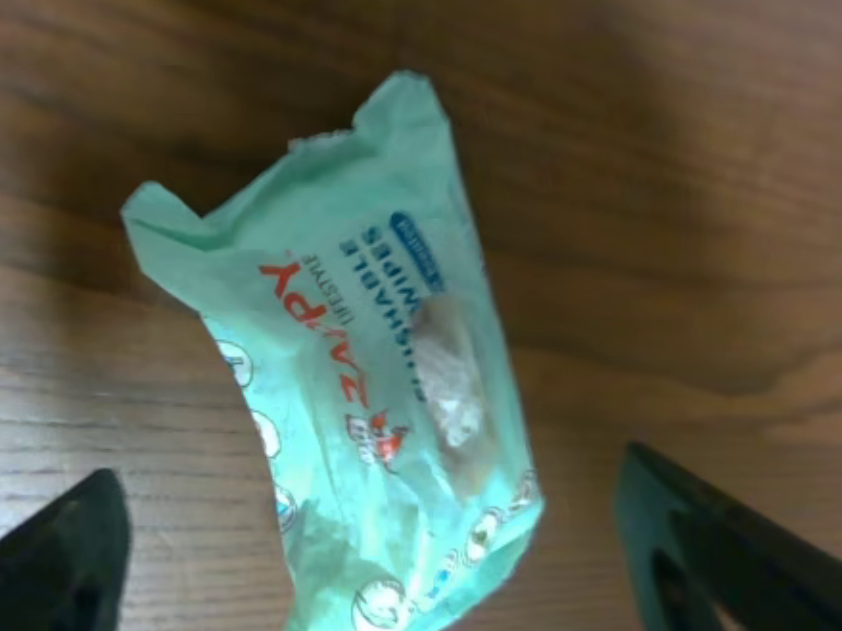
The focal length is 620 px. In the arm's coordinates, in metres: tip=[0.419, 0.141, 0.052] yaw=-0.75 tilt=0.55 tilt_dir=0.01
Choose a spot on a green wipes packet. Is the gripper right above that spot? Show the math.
Green wipes packet: at (328, 269)
Where the gripper would land: (264, 429)
Offset right in the picture ≈ 0.003 m
Offset up in the picture ≈ 0.037 m
Picture right, in the arm's axes = (cos(yaw), sin(yaw)) = (cos(-0.75), sin(-0.75)) = (0.732, -0.682)
Picture up, in the arm's axes = (-sin(yaw), cos(yaw)) = (0.682, 0.732)
Move = offset right · picture right + offset up · picture up = 0.003 · (0.732, -0.682) + 0.037 · (0.682, 0.732) = (0.027, 0.025) m
New position = tip + move = (0.419, 0.141) + (0.027, 0.025) = (0.446, 0.166) m
Distance to move = √(0.027² + 0.025²) = 0.037 m
Lined up (within 0.02 m)? 0.037 ≥ 0.02, so no
